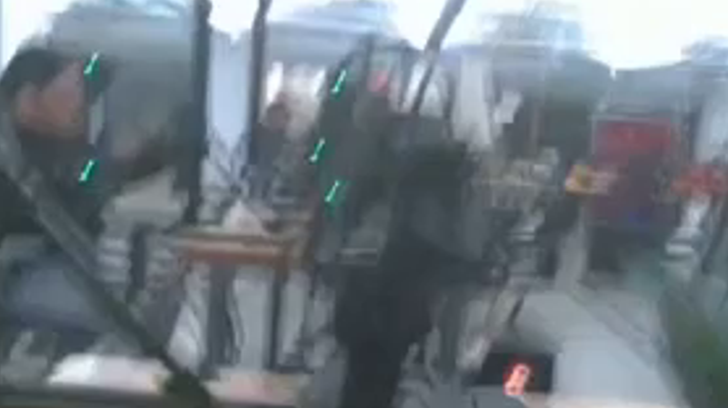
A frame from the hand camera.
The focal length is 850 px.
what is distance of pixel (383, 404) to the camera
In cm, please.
The camera is 73.0 centimetres from pixel (383, 404).

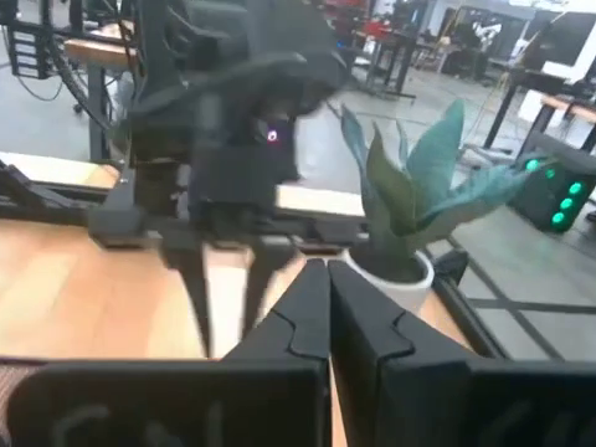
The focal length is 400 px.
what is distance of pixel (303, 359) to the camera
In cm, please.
The camera is 6.0 centimetres from pixel (303, 359).

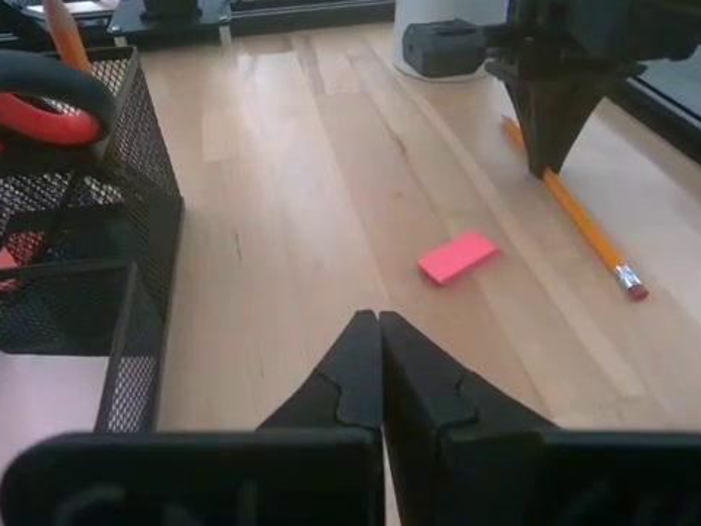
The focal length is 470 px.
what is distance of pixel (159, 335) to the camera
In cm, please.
The camera is 22.0 centimetres from pixel (159, 335).

